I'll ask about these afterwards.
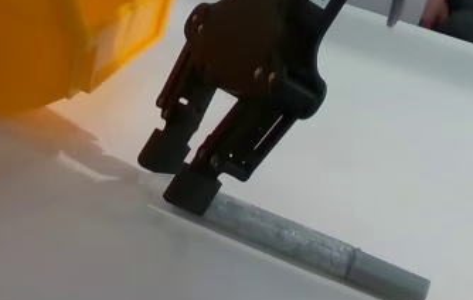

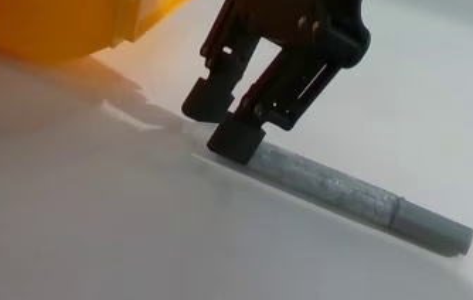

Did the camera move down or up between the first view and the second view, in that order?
down

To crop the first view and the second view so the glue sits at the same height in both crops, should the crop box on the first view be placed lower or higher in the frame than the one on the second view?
lower

